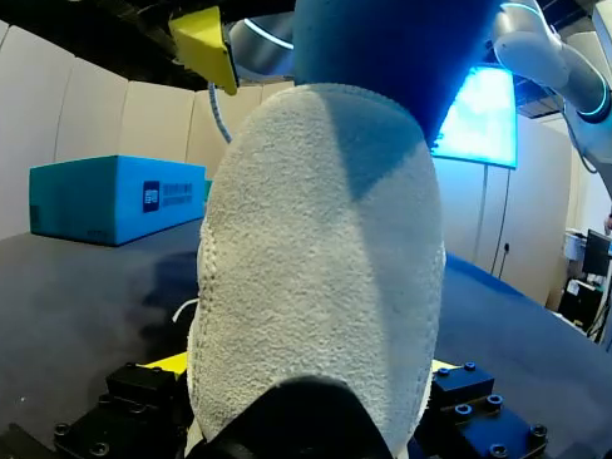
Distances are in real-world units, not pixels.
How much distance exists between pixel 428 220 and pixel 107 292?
0.261m

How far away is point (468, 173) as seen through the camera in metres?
1.870

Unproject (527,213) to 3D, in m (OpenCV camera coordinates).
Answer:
(1.989, -0.194, 1.771)

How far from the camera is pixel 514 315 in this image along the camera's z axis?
234mm

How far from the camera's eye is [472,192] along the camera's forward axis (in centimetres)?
187.5

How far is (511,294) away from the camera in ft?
1.015

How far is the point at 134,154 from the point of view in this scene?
2086 mm

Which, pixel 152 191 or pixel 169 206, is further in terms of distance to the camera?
pixel 169 206

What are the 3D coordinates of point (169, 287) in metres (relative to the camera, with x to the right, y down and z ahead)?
(-0.133, 0.055, 0.230)

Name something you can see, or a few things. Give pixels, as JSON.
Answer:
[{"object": "insole", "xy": [393, 20]}]

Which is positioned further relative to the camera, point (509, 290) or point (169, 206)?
point (169, 206)

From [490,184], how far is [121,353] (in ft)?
8.239

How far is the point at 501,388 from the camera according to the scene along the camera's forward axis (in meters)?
0.116

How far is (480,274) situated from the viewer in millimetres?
407

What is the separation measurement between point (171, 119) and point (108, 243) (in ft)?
8.567

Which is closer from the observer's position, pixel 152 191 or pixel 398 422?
pixel 398 422

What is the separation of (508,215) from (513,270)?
0.507 m

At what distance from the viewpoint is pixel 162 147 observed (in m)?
2.354
